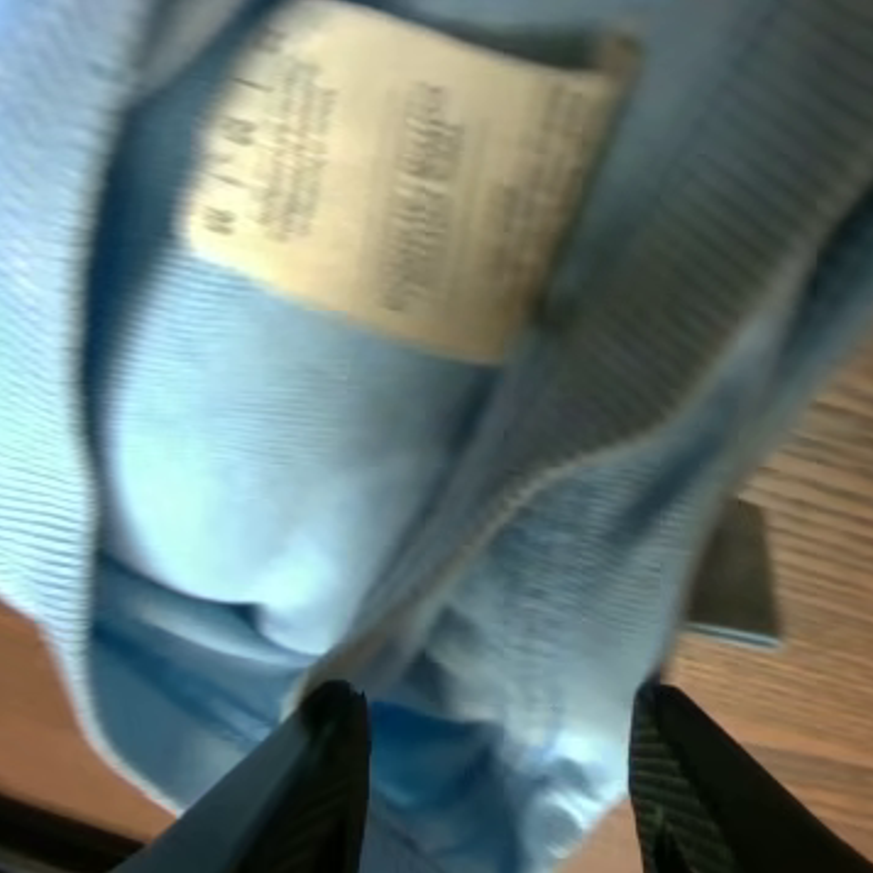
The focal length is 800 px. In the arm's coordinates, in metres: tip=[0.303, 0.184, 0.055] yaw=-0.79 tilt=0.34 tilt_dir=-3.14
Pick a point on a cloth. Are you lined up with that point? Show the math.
Cloth: at (272, 502)
Where the gripper would land: (581, 423)
Offset right in the image ≈ -0.033 m
Offset up in the image ≈ 0.016 m (measured parallel to the ground, though from here the point appears below the landing spot)
Image right, in the arm's axes = (cos(yaw), sin(yaw)) = (cos(-0.79), sin(-0.79)) = (0.704, -0.710)
Image up, in the arm's axes = (-sin(yaw), cos(yaw)) = (0.710, 0.704)
Move = offset right × image right + offset up × image up = -0.033 × (0.704, -0.710) + 0.016 × (0.710, 0.704) = (-0.012, 0.035) m
New position = tip + move = (0.303, 0.184) + (-0.012, 0.035) = (0.291, 0.219) m
Length of the move = √((-0.012)² + 0.035²) = 0.037 m
Lined up (within 0.02 m)? 0.037 ≥ 0.02, so no
